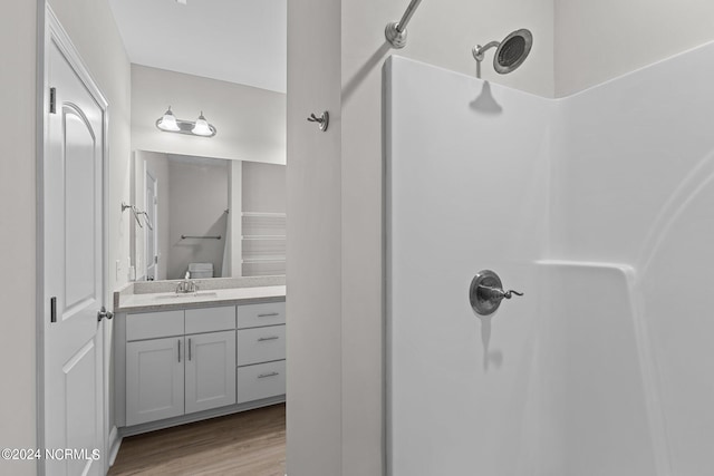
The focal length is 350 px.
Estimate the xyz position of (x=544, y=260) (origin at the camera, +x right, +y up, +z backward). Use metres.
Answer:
(0.73, -0.09, -1.36)

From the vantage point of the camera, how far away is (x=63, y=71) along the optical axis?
1.34 metres

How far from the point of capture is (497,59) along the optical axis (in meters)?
1.11

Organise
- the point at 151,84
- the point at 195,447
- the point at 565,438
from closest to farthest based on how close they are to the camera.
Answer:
the point at 565,438 < the point at 195,447 < the point at 151,84

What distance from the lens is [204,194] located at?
3.14 metres

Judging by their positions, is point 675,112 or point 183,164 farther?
point 183,164

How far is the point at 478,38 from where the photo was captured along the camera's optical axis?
124 centimetres

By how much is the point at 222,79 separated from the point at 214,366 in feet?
8.13

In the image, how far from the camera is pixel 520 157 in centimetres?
129

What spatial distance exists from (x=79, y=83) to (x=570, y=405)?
2449 millimetres

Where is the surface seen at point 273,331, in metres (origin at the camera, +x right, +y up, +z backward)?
(-0.67, -0.76, -2.81)

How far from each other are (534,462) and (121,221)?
9.21 feet

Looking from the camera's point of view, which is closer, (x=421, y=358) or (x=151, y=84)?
(x=421, y=358)

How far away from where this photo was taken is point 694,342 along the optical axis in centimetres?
99

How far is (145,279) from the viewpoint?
291cm

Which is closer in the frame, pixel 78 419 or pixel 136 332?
pixel 78 419

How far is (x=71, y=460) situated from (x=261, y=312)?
4.65 ft

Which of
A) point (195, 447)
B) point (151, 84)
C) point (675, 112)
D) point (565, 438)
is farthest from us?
point (151, 84)

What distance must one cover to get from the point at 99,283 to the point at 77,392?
60 cm

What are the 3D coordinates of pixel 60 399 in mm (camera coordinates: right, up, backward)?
(-1108, -605, -1300)

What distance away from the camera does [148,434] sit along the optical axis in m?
2.44

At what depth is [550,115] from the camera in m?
1.37

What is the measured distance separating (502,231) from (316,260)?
68 centimetres
